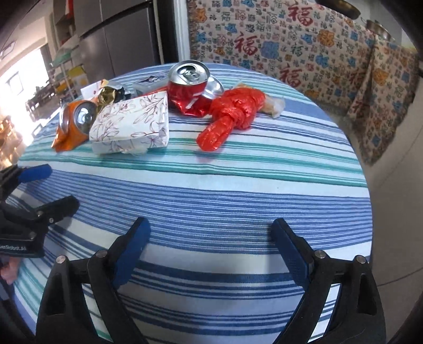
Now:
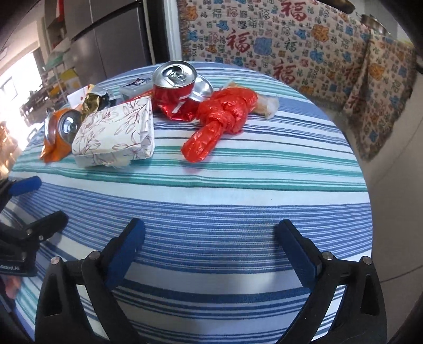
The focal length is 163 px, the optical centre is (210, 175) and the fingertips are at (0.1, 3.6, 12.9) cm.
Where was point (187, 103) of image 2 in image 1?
[199, 100]
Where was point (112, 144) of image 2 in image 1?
[130, 132]
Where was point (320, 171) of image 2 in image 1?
[322, 166]
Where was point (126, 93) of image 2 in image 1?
[140, 89]
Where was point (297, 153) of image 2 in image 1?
[301, 149]
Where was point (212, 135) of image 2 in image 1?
[224, 128]
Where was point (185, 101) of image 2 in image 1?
[198, 98]
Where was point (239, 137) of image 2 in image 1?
[248, 133]
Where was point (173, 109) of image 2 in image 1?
[186, 105]
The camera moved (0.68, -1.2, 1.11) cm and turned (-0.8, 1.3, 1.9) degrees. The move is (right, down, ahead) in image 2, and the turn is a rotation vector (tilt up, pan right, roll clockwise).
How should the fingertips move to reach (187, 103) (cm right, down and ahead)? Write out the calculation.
Same point in image 1: (199, 100)
Lens distortion: small
Without the rotation = (199, 100) rotated by (0.8, -1.3, -1.9) degrees = (193, 98)
Disparity in x = 193 - 187 = 6 px, too small to triangulate
Estimated depth ≈ 17.9 cm
Right of the camera ≈ -2.7 cm
Down from the camera ≈ -8.5 cm
Offset = (right, down, depth) - fingertips = (-2.7, -8.5, 17.9) - (0.1, 3.6, 12.9) = (-2.8, -12.1, 5.0) cm
Would closing now pinch that exact spot? no
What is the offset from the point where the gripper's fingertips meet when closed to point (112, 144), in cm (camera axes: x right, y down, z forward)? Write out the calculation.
Same point in image 1: (130, 132)
Lens distortion: too large to triangulate
Estimated depth ≈ 11.5 cm
Right of the camera ≈ -8.0 cm
Down from the camera ≈ -2.6 cm
Offset = (right, down, depth) - fingertips = (-8.0, -2.6, 11.5) - (0.1, 3.6, 12.9) = (-8.1, -6.2, -1.4) cm
Would closing now pinch that exact spot? no
